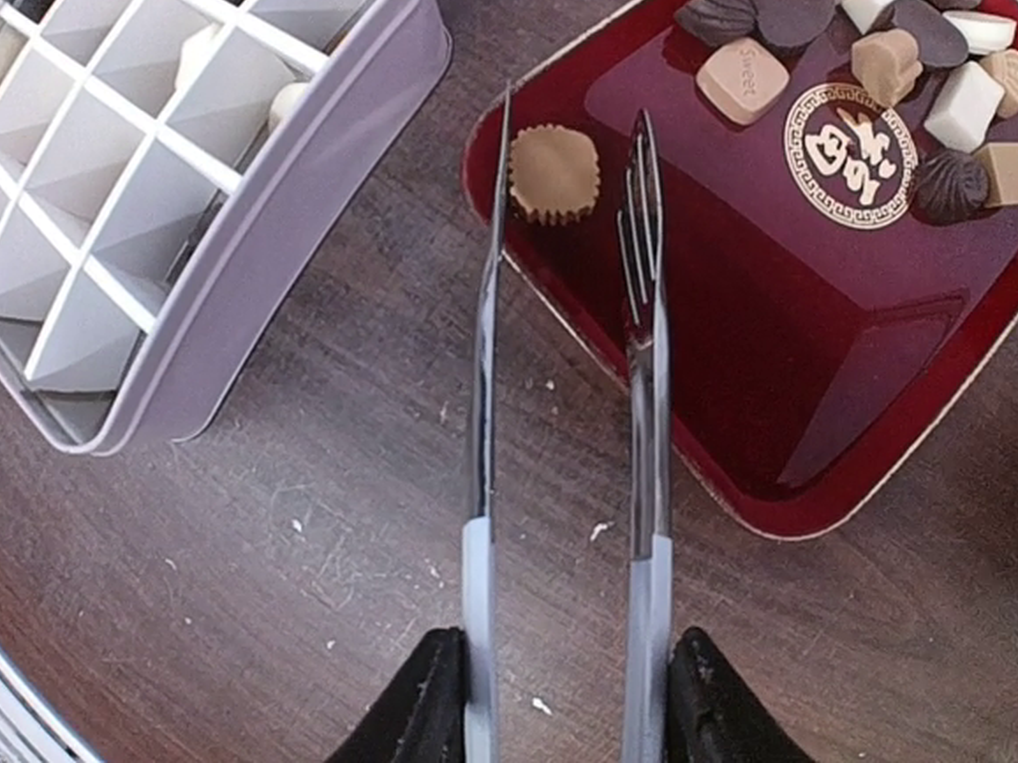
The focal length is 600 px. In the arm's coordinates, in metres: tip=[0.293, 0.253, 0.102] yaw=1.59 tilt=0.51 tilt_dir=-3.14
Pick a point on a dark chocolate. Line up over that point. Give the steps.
Dark chocolate: pixel (953, 180)
Where the gripper would land: (562, 533)
Error right in the image ~ 0.139 m
Error up in the image ~ 0.112 m
Image right, in the arm's axes = (cos(yaw), sin(yaw)) = (cos(1.59), sin(1.59)) = (-0.019, 1.000)
Image up, in the arm's axes = (-sin(yaw), cos(yaw)) = (-1.000, -0.019)
Move = error right * image right + error up * image up = 0.139 * (-0.019, 1.000) + 0.112 * (-1.000, -0.019) = (-0.115, 0.137) m
Goal = tip + move = (0.293, 0.253) + (-0.115, 0.137) = (0.178, 0.390) m
Length of the move = sqrt((-0.115)**2 + 0.137**2) = 0.179 m
Lined up before moving (within 0.02 m)? 0.179 >= 0.02, so no
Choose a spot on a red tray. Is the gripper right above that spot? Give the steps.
Red tray: pixel (832, 335)
Where the gripper would land: (562, 533)
Error right in the image ~ 0.091 m
Error up in the image ~ 0.060 m
Image right, in the arm's axes = (cos(yaw), sin(yaw)) = (cos(1.59), sin(1.59)) = (-0.019, 1.000)
Image up, in the arm's axes = (-sin(yaw), cos(yaw)) = (-1.000, -0.019)
Move = error right * image right + error up * image up = 0.091 * (-0.019, 1.000) + 0.060 * (-1.000, -0.019) = (-0.062, 0.090) m
Goal = tip + move = (0.293, 0.253) + (-0.062, 0.090) = (0.231, 0.343) m
Length of the move = sqrt((-0.062)**2 + 0.090**2) = 0.109 m
Lined up (within 0.02 m)? 0.109 >= 0.02, so no
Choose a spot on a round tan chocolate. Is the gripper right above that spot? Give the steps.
Round tan chocolate: pixel (553, 159)
Where the gripper would land: (562, 533)
Error right in the image ~ -0.001 m
Error up in the image ~ 0.113 m
Image right, in the arm's axes = (cos(yaw), sin(yaw)) = (cos(1.59), sin(1.59)) = (-0.019, 1.000)
Image up, in the arm's axes = (-sin(yaw), cos(yaw)) = (-1.000, -0.019)
Move = error right * image right + error up * image up = -0.001 * (-0.019, 1.000) + 0.113 * (-1.000, -0.019) = (-0.113, -0.003) m
Goal = tip + move = (0.293, 0.253) + (-0.113, -0.003) = (0.180, 0.250) m
Length of the move = sqrt((-0.113)**2 + (-0.003)**2) = 0.113 m
Lined up (within 0.02 m)? 0.113 >= 0.02, so no
